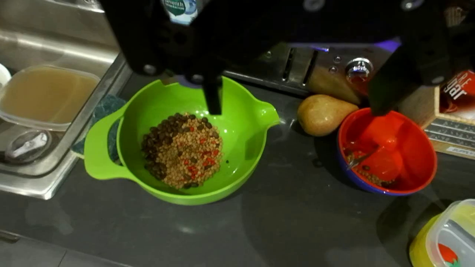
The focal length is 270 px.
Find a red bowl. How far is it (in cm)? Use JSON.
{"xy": [417, 152], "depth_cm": 38.9}
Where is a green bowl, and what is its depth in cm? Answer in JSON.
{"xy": [243, 125], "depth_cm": 38.9}
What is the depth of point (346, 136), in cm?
40.8
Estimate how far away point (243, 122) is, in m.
0.388
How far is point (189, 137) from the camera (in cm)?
38.6
